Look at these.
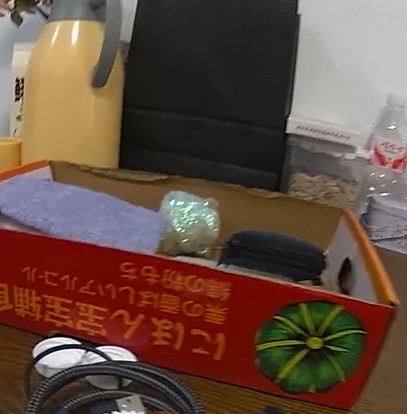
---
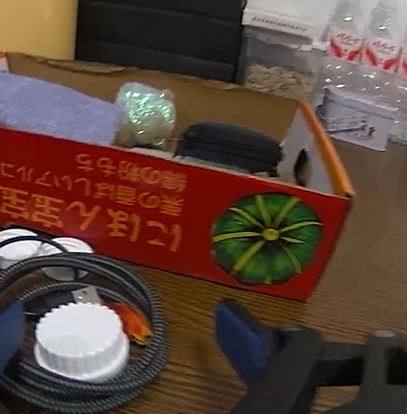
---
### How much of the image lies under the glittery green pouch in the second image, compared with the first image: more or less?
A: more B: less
A: more

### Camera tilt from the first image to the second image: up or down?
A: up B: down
B: down

